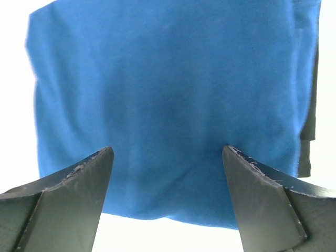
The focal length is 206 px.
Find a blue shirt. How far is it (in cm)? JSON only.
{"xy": [168, 78], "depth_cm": 16.6}
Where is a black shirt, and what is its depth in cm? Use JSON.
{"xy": [311, 115], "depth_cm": 18.5}
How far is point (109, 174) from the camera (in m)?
0.140
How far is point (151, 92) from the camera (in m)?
0.170
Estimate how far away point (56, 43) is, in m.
0.192
